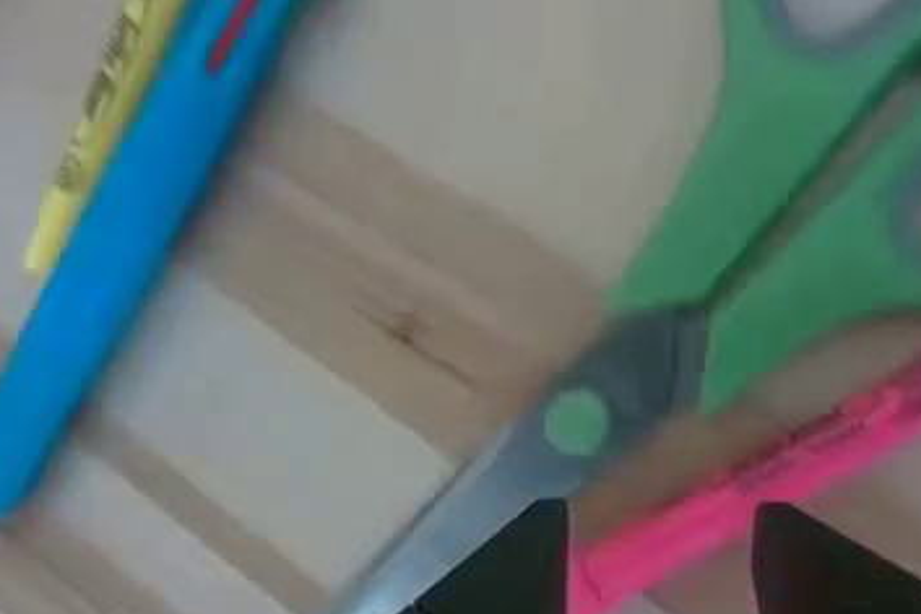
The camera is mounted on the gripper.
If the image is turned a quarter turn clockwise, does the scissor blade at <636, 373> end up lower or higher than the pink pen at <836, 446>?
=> higher
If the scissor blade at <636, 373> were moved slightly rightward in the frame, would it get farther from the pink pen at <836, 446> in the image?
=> no
